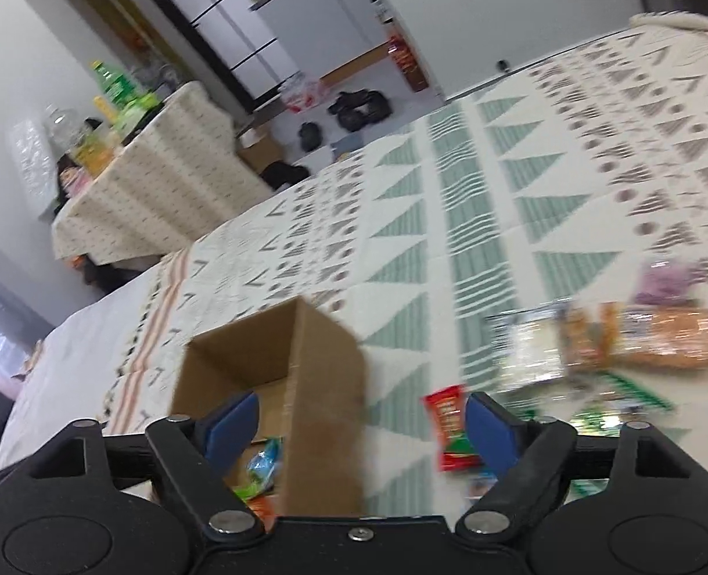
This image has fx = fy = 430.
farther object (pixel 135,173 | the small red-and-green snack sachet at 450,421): pixel 135,173
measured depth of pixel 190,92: 0.99 metres
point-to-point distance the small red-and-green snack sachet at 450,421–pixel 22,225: 1.86 metres
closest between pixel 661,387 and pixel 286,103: pixel 661,387
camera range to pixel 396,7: 1.30 metres
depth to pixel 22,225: 1.40 metres
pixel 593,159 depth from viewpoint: 0.38 metres
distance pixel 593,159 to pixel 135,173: 0.90 metres
